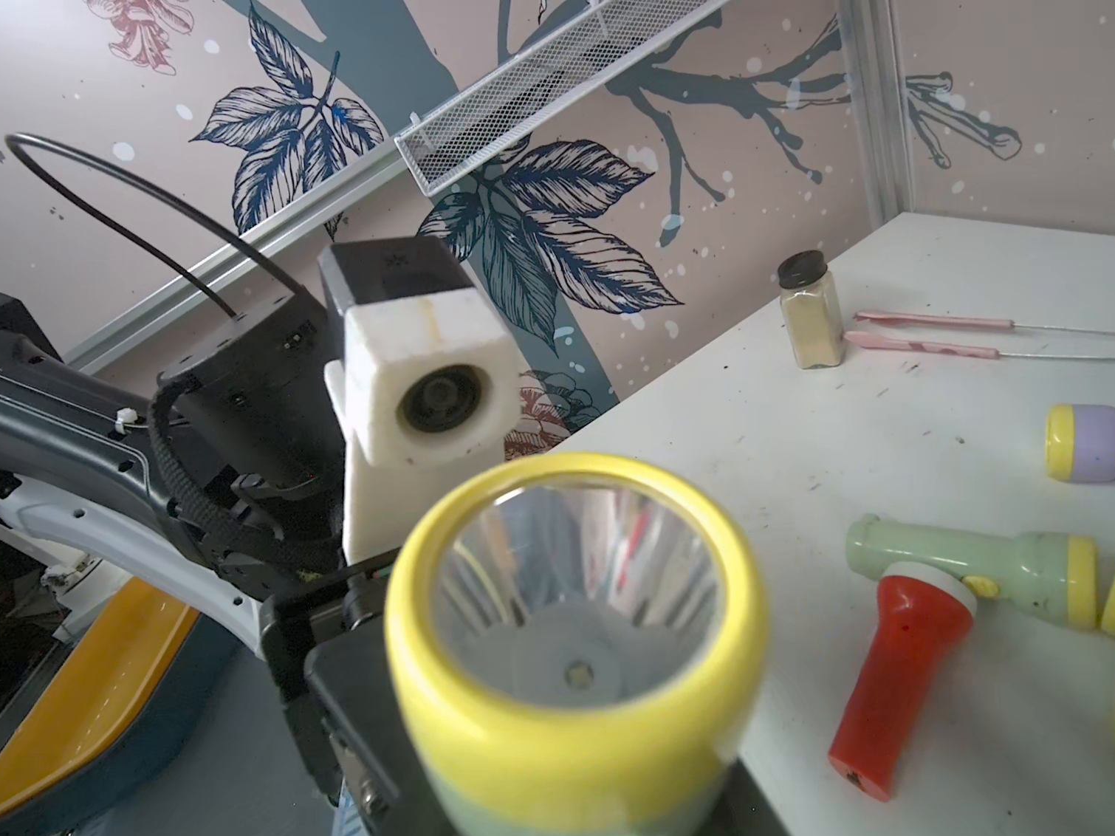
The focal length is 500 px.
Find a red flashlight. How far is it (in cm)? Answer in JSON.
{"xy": [924, 601], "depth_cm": 27.6}
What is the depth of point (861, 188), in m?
0.689
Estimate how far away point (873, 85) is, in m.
0.615
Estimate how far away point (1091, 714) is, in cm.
24.7
